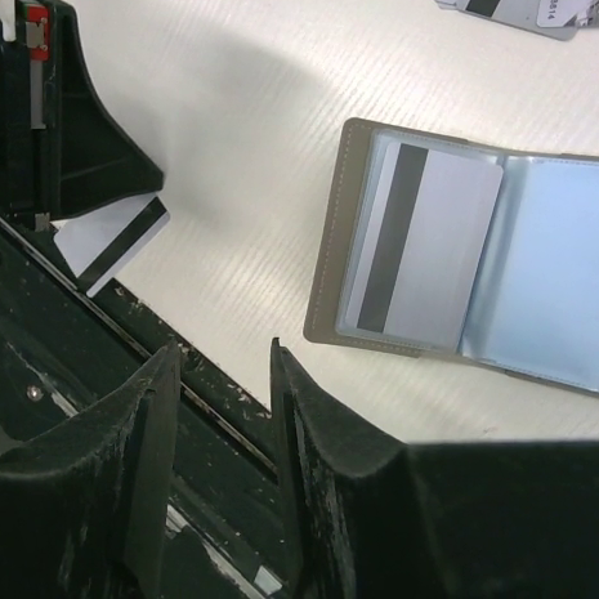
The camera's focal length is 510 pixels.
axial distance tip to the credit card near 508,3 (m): 0.17
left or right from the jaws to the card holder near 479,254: right
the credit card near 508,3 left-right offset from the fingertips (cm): right 13
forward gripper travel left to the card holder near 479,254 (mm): 81
